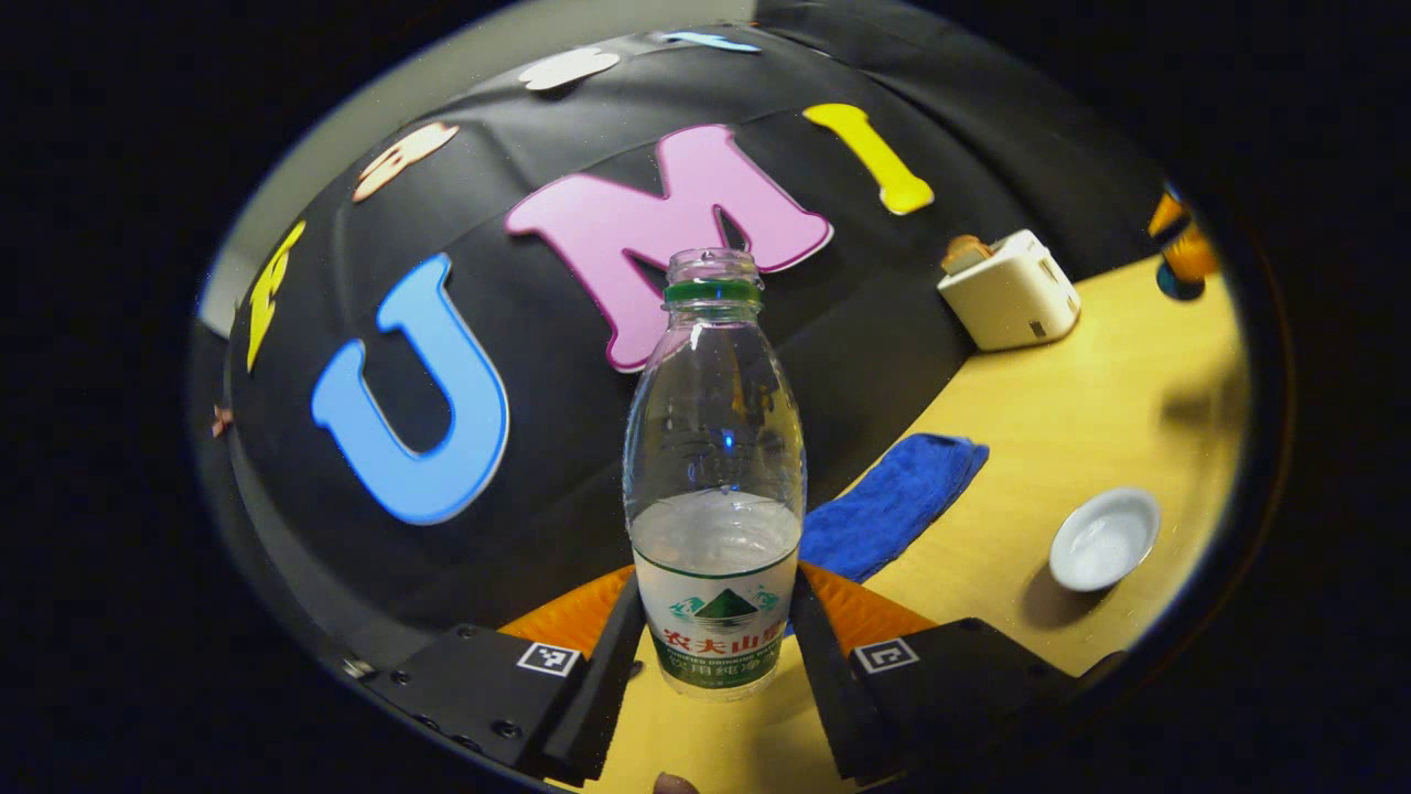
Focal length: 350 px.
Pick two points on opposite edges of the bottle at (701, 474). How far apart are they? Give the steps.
Actual size ≈ 5.7 cm
Edge pixels: (623, 474), (805, 474)
Size in the image = 805 - 623 = 182 px
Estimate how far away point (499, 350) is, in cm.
33.7
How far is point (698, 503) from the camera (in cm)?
9.7
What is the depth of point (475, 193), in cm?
32.3
